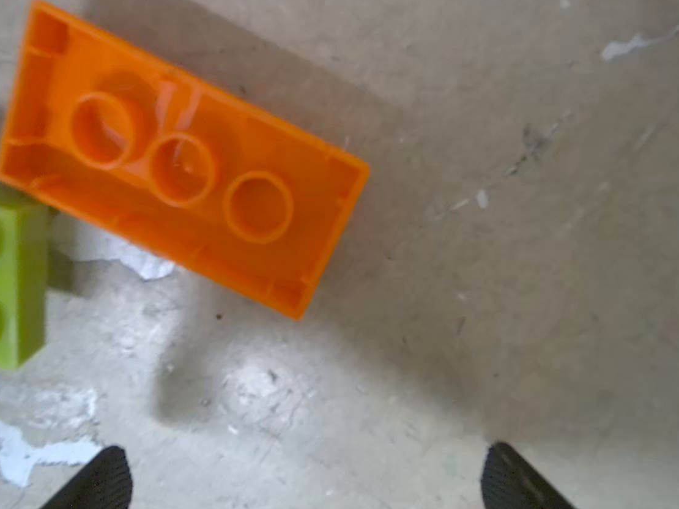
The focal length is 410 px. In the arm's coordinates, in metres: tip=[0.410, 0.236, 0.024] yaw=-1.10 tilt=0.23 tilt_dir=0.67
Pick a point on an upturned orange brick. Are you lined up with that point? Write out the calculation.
Upturned orange brick: at (181, 160)
Where the gripper would land: (307, 433)
Error right in the image ≈ -0.025 m
Error up in the image ≈ 0.065 m
Image right, in the arm's axes = (cos(yaw), sin(yaw)) = (cos(-1.10), sin(-1.10)) = (0.454, -0.891)
Image up, in the arm's axes = (-sin(yaw), cos(yaw)) = (0.891, 0.454)
Move = error right * image right + error up * image up = -0.025 * (0.454, -0.891) + 0.065 * (0.891, 0.454) = (0.047, 0.052) m
Goal = tip + move = (0.410, 0.236) + (0.047, 0.052) = (0.457, 0.288) m
Length of the move = sqrt(0.047^2 + 0.052^2) = 0.070 m
Lined up (within 0.02 m)? 0.070 >= 0.02, so no
